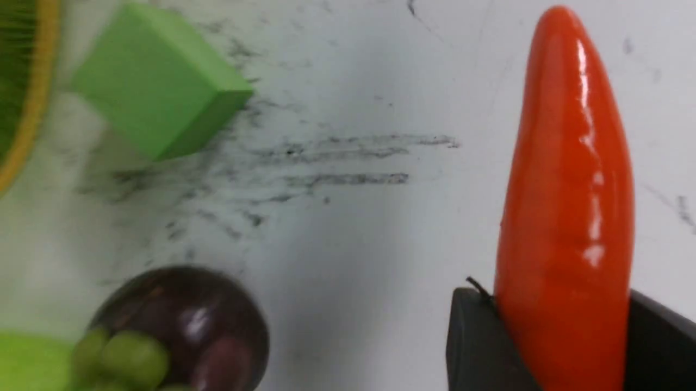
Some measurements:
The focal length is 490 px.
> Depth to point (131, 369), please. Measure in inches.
Looks like 6.0 in.
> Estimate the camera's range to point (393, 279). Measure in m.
Roughly 0.196 m from the viewpoint.
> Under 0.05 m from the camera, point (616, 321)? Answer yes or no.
no
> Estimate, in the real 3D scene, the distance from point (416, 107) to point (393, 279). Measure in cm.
About 6.8 cm, straight-line.
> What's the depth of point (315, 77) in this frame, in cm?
It's about 17.9 cm away.
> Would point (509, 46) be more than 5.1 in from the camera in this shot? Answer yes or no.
yes
